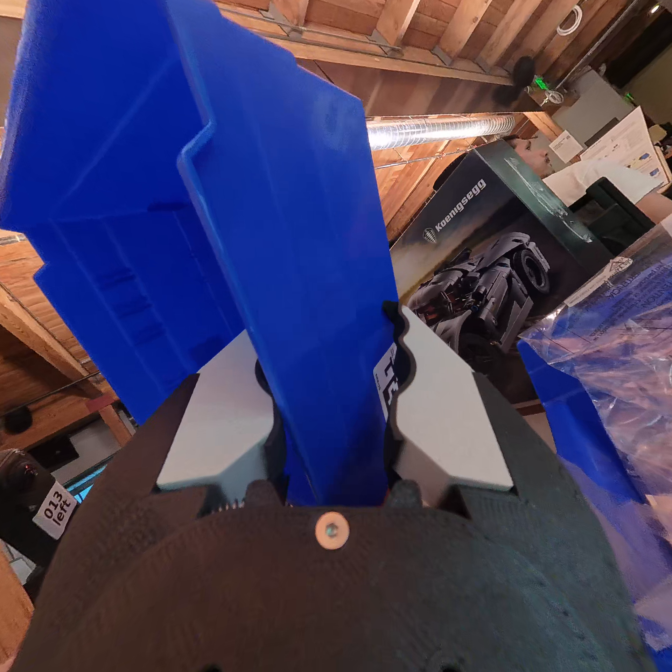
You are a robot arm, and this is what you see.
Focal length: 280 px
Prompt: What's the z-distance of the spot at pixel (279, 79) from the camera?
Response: Depth: 0.082 m.

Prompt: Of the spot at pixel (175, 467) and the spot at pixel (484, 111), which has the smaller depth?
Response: The spot at pixel (175, 467) is nearer the lens.

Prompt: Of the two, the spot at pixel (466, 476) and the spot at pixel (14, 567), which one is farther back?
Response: That's the spot at pixel (14, 567).

